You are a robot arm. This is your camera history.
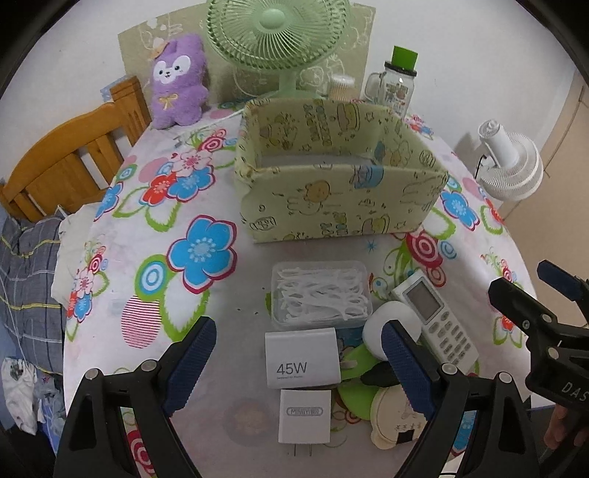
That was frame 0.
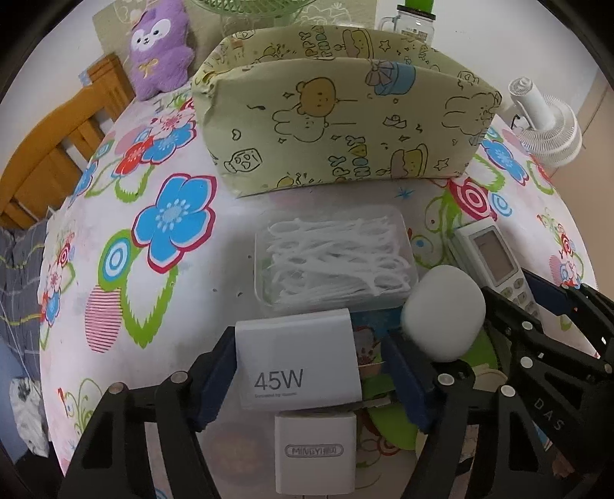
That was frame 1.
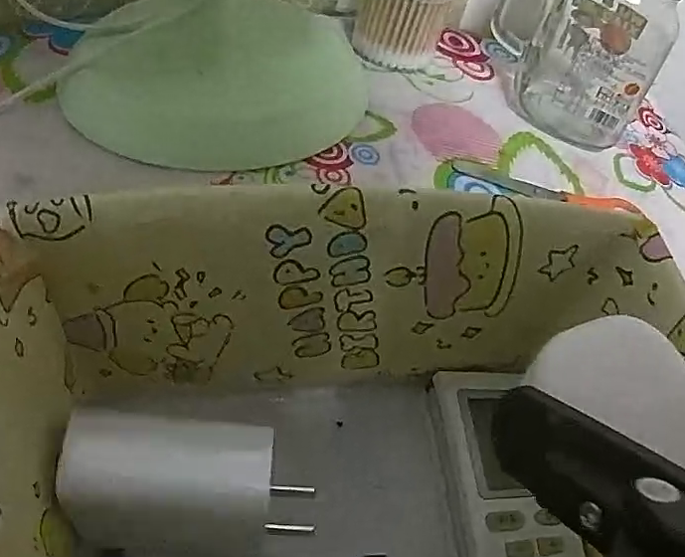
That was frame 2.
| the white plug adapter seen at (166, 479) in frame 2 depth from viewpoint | 0.143 m |
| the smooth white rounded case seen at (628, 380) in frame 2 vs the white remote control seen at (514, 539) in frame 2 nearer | the smooth white rounded case |
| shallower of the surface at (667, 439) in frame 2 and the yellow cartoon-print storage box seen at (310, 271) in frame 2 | the surface at (667, 439) in frame 2 |
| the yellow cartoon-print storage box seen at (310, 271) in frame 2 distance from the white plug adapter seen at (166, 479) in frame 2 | 0.067 m |
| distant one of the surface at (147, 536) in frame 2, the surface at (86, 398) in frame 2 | the surface at (86, 398) in frame 2 |
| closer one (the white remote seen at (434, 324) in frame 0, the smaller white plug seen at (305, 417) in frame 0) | the smaller white plug |
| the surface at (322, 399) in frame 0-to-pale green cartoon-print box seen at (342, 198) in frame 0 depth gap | 0.038 m |
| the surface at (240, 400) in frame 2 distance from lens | 0.204 m |
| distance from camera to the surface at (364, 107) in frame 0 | 0.244 m |
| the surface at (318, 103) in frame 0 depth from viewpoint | 0.238 m |
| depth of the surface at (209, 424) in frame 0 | 0.147 m |
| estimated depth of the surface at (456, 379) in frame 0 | 0.060 m |
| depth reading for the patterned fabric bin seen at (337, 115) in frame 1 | 0.108 m |
